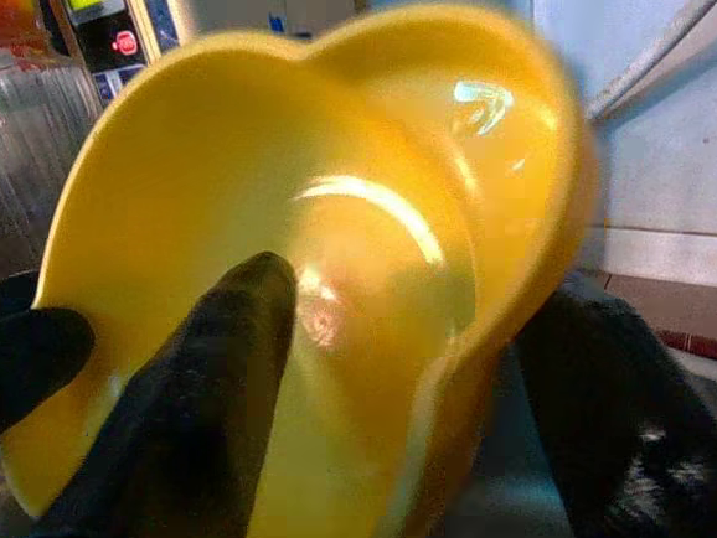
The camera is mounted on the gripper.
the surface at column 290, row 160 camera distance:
0.13 metres.
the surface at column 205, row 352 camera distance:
0.07 metres.
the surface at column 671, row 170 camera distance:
0.32 metres.
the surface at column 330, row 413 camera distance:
0.13 metres.
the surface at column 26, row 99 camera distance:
0.29 metres.
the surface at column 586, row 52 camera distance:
0.32 metres.
